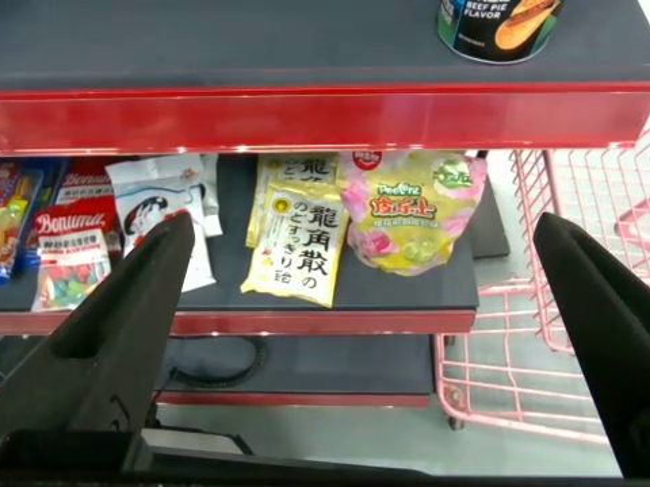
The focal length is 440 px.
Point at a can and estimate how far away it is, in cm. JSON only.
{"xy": [496, 31], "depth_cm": 23.5}
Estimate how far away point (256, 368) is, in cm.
99.3
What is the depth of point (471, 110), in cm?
25.7
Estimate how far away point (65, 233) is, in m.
0.65
